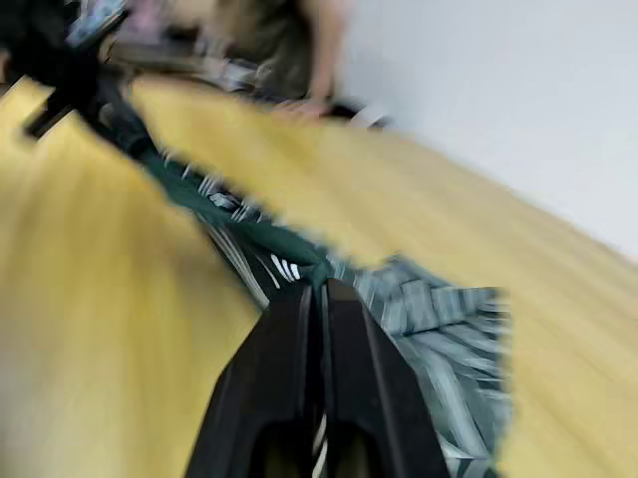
Checking: how far is the spot at <104, 31> from my camera right now? (in cm) Reply in plain English. From the look of it, the spot at <104, 31> is 22.2 centimeters from the camera.
Which is more close to camera, the spot at <211, 421> or the spot at <404, 327>? Reply in plain English. Of the spot at <211, 421> and the spot at <404, 327>, the camera is closer to the spot at <211, 421>.
Quick check: how far is the spot at <211, 421> from the spot at <404, 327>? (in cm) Reply in plain English. The distance separating the spot at <211, 421> and the spot at <404, 327> is roughly 25.8 centimeters.
From the camera's point of view, is the spot at <636, 275> more than 80 centimeters away? (Y/N) N
How far is the spot at <200, 456> from me, looking through this camera? (in cm) Reply in plain English. Relative to the camera, the spot at <200, 456> sits at a depth of 4.9 centimeters.
